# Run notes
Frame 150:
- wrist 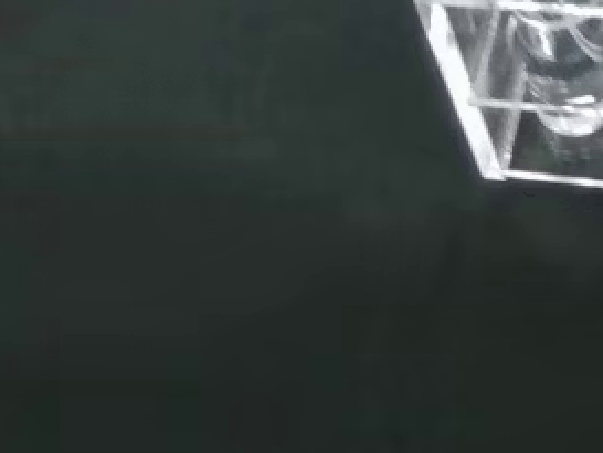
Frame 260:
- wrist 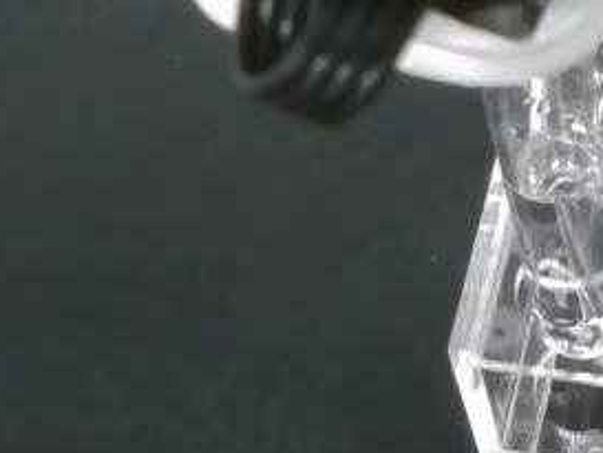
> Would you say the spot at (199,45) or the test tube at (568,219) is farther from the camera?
the spot at (199,45)
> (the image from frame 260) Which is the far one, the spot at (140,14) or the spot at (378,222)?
the spot at (140,14)
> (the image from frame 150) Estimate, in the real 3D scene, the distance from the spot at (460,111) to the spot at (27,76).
11.8 cm
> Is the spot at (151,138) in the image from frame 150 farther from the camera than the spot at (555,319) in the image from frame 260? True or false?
true
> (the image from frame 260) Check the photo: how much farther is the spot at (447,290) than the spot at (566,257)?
8.6 cm
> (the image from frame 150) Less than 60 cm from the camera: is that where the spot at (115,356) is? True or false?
true
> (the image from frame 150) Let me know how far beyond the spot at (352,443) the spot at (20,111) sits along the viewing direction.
5.3 cm
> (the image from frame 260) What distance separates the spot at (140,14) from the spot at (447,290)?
12.6 cm
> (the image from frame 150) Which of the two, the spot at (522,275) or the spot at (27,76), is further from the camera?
the spot at (27,76)
